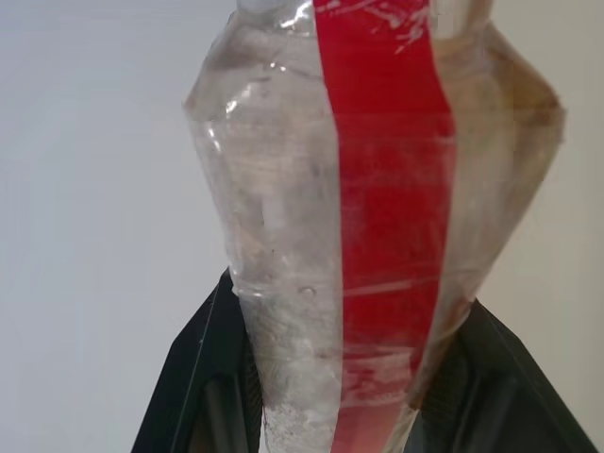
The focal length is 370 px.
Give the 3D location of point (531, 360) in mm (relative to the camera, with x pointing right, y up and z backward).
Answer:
(43, -25, -69)

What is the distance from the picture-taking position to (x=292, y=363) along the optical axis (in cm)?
6.9

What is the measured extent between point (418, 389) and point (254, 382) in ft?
0.100

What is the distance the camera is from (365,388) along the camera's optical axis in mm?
67

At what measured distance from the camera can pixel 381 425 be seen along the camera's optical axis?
0.073 m

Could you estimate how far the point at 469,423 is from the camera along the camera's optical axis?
0.216 ft

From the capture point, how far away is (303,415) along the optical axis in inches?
2.98

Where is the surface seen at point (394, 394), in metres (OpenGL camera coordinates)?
(0.017, -0.031, -0.068)

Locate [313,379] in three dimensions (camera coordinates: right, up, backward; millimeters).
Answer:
(2, -28, -69)

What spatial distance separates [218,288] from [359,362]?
0.031 metres

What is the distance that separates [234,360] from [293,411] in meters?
0.024

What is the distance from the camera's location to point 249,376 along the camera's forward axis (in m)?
0.066

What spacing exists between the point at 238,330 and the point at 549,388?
5.7 cm

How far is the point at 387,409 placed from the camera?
2.78 inches

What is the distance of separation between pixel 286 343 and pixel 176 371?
1.9 centimetres

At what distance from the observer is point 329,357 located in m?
0.065

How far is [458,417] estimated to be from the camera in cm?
6.6
